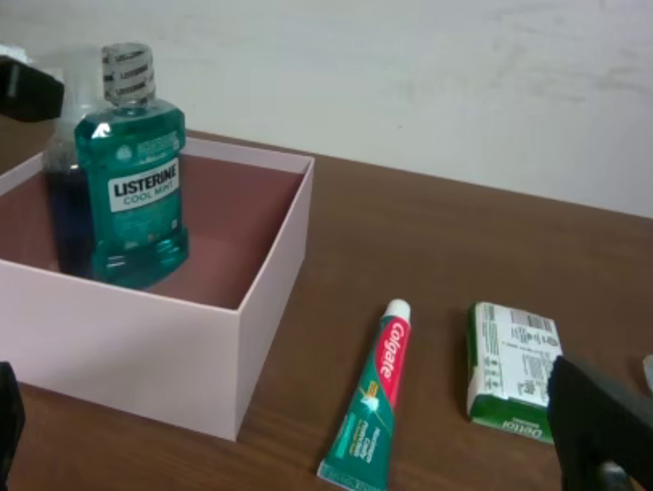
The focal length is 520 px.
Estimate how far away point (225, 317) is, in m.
0.243
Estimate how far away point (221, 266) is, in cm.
42.6
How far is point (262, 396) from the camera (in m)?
0.313
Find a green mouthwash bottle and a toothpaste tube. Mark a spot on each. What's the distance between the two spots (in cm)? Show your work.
Green mouthwash bottle: at (132, 137), depth ≈ 33.8 cm
Toothpaste tube: at (357, 464), depth ≈ 26.4 cm
Difference across the image ≈ 22.0 cm
Depth difference = 33.8 - 26.4 = 7.4 cm
Total distance = √(difference across the image² + depth difference²) = √(22.0² + 7.4²) = 23.2 cm
